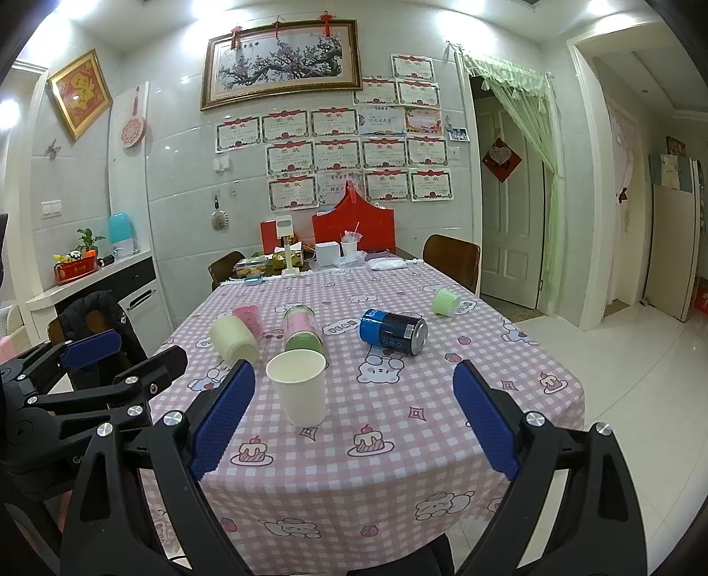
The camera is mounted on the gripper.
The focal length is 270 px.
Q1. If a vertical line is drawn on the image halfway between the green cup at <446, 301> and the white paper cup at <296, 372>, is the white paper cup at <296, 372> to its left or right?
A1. left

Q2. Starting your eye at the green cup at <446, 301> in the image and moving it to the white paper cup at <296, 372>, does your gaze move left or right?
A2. left

